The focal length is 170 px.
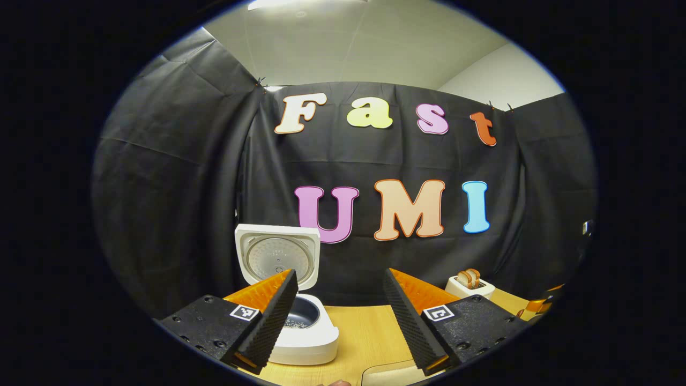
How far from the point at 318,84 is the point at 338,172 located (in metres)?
0.741

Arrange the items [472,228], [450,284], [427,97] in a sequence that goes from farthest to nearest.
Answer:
[427,97] > [472,228] > [450,284]

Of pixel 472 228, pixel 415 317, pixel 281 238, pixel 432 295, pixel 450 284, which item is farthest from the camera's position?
pixel 472 228

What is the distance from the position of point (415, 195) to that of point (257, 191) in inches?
30.85

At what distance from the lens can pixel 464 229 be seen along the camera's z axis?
683 millimetres

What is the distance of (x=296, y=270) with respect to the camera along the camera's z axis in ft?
1.488

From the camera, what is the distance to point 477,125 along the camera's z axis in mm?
745

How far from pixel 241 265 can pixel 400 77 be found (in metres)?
1.963

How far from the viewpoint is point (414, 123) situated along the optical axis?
0.810 metres

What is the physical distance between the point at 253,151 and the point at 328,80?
0.868m

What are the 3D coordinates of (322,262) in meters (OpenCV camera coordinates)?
(-0.091, 0.365, 0.759)

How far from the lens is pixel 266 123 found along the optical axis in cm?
86.5

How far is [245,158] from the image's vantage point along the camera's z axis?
80.6cm

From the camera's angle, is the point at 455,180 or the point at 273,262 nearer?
the point at 273,262

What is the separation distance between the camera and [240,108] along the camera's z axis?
0.726m

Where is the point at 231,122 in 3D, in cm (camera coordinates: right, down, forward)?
(-57.1, -42.6, 67.4)

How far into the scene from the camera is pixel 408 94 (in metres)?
0.846

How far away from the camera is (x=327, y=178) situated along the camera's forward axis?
808 millimetres

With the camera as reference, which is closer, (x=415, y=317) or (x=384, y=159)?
(x=415, y=317)

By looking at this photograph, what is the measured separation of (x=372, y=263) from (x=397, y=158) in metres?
0.578

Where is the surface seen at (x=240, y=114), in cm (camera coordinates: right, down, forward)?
(-56.9, -51.1, 73.8)

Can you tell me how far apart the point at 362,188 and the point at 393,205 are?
16.4cm

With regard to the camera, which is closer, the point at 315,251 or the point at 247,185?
the point at 315,251
